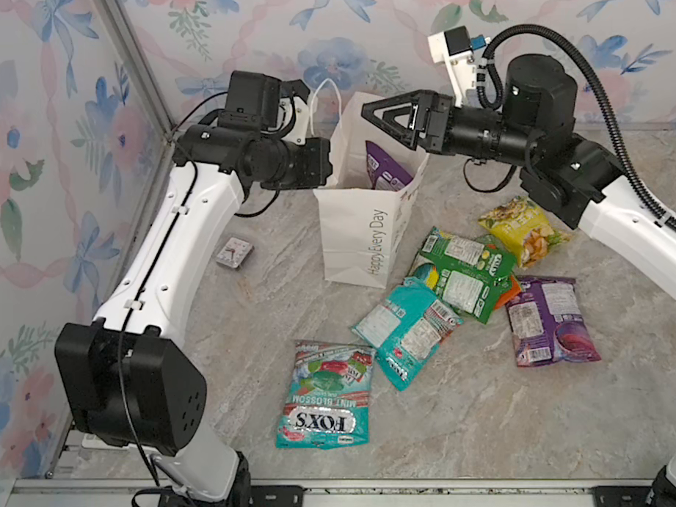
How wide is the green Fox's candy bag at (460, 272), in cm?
15.4
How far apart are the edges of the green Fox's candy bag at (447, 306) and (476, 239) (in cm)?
13.0
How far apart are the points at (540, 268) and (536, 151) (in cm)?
49.0
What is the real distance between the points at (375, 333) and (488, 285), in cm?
21.0
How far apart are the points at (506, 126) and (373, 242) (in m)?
0.343
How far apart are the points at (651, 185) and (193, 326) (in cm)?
92.8
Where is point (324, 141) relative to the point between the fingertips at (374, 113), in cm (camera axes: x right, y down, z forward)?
-6.8, 3.0, 5.6
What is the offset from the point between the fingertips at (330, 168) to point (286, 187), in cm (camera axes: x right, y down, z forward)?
-4.8, 2.8, -8.8
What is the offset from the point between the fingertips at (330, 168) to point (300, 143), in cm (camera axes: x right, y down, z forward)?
-2.8, -3.1, -9.6
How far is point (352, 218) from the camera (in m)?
0.818
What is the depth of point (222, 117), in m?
0.625
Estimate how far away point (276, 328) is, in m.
0.931
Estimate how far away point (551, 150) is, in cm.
57.8
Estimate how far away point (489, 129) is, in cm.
60.3
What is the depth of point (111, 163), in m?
1.054
